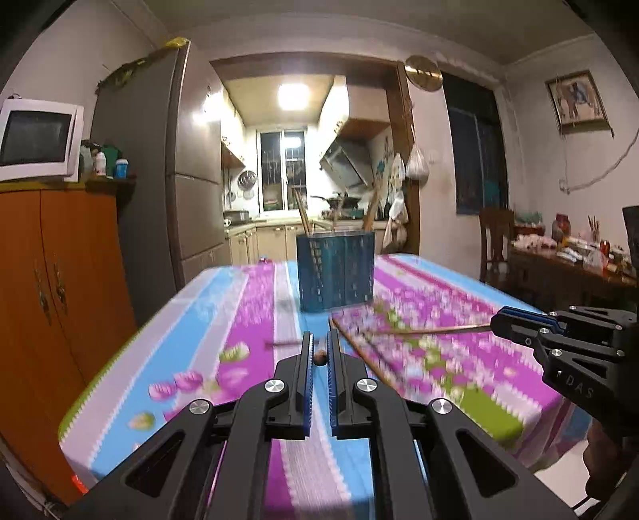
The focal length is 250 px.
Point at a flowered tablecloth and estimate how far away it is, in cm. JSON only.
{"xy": [248, 300], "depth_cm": 51.8}
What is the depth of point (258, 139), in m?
3.405
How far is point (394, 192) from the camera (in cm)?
185.1
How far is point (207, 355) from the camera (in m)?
0.309
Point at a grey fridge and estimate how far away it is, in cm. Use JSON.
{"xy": [159, 180], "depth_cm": 79.9}
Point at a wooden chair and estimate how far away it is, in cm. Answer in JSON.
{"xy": [495, 239], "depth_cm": 173.2}
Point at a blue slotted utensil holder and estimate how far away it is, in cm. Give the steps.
Location: (335, 275)
Endpoints: (335, 231), (338, 308)
Size in the image = √((338 − 335)² + (308 − 231)²) = 77 px
True size ≈ 14.1 cm
Distance = focal length × true size ÷ size in the image = 250 × 14.1 ÷ 77 = 45.8 cm
